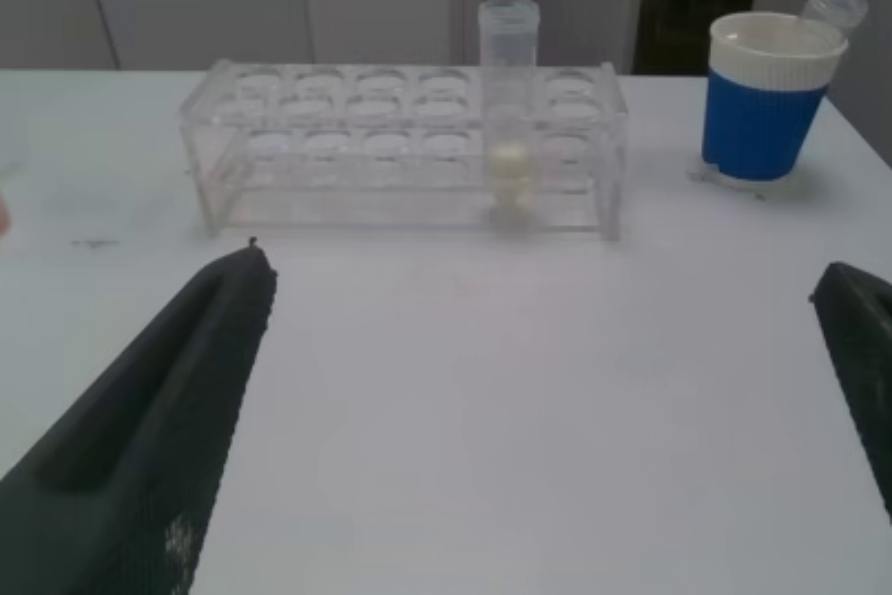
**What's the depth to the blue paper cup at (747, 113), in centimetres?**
42.3 centimetres

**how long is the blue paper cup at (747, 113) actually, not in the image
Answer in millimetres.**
103 millimetres

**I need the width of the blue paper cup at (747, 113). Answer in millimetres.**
61 millimetres

